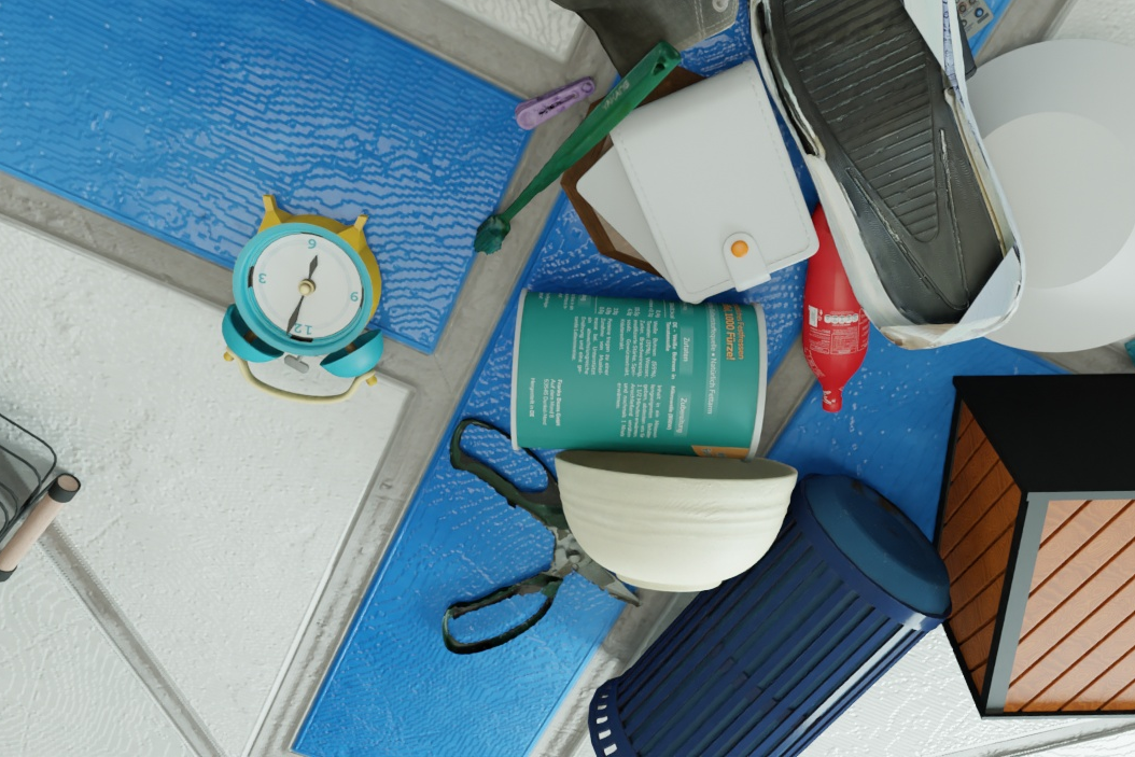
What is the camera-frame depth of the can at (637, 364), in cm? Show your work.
Edge pixels: (513, 368), (766, 380)
True size across the line of sight ≈ 15.6 cm
Size in the image = √((766 - 513)² + (380 - 368)²) = 253 px
Focal length ≈ 990 px
Depth = focal length · true size / size in the image = 990 · 15.6 / 253 = 61.0 cm
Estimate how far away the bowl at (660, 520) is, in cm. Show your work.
Edge pixels: (554, 470), (796, 484)
True size across the line of sight ≈ 15.1 cm
Size in the image = √((796 - 554)² + (484 - 470)²) = 242 px
Depth = focal length · true size / size in the image = 990 · 15.1 / 242 = 61.8 cm
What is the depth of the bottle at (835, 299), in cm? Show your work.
Edge pixels: (824, 211), (824, 409)
True size across the line of sight ≈ 12.4 cm
Size in the image = 409 - 211 = 198 px
Depth = focal length · true size / size in the image = 990 · 12.4 / 198 = 62.0 cm
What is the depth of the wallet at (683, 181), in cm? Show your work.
Edge pixels: (583, 198), (775, 117)
True size across the line of sight ≈ 11.9 cm
Size in the image = √((775 - 583)² + (198 - 117)²) = 208 px
Depth = focal length · true size / size in the image = 990 · 11.9 / 208 = 56.6 cm
